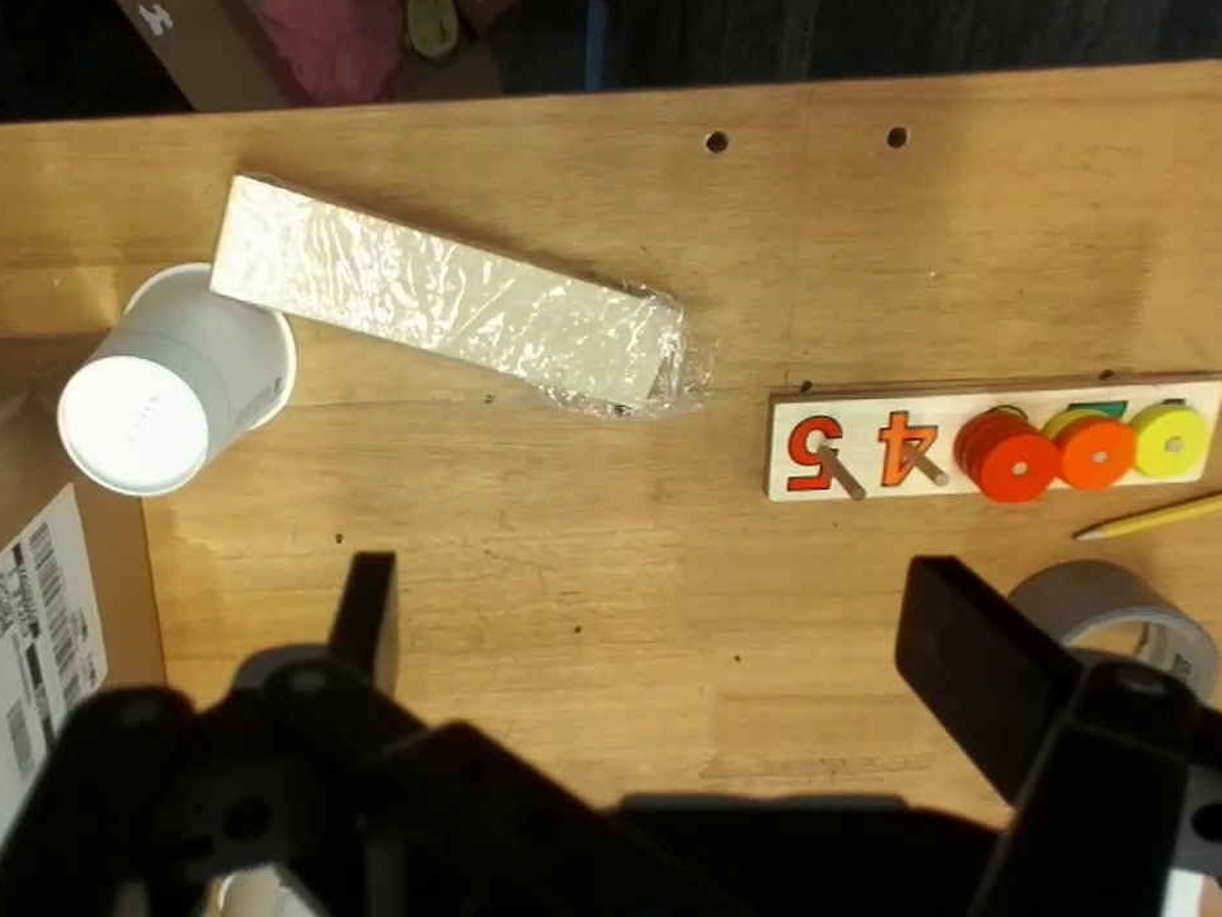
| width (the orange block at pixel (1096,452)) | 37 mm |
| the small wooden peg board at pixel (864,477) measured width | 56 mm |
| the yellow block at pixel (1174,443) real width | 37 mm |
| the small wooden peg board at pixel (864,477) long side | 218 mm |
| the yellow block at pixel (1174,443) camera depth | 474 mm |
